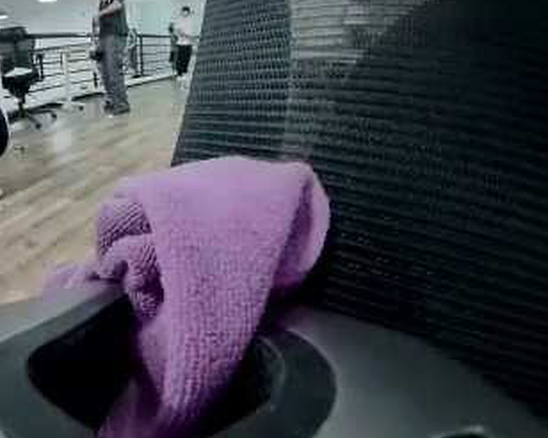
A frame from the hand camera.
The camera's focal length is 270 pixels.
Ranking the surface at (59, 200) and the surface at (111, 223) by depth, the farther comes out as the surface at (59, 200).
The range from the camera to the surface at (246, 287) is 7.9 cm.
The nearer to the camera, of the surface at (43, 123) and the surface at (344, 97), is the surface at (344, 97).
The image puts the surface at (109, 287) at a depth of 7.9 cm.
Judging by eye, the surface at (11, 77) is 148.9 cm from the camera.
